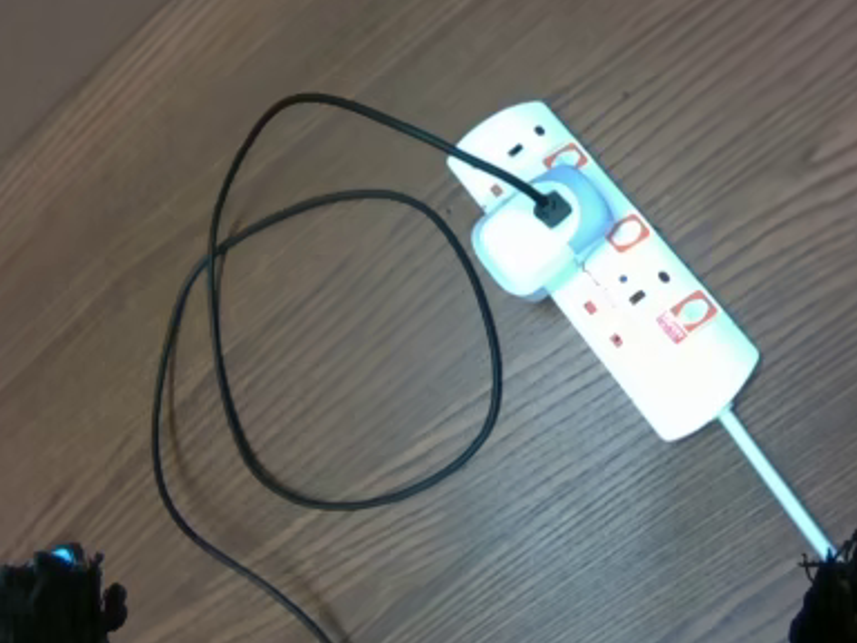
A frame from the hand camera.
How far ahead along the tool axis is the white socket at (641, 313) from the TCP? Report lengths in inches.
10.8 in
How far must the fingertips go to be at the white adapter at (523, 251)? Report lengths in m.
0.290 m
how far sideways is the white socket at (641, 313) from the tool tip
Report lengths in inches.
3.7 in right
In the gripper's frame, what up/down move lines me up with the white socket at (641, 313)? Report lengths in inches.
3.0 in down
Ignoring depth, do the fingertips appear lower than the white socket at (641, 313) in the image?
yes
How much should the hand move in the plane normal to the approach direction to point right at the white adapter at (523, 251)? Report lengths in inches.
1.3 in right; 1.8 in down
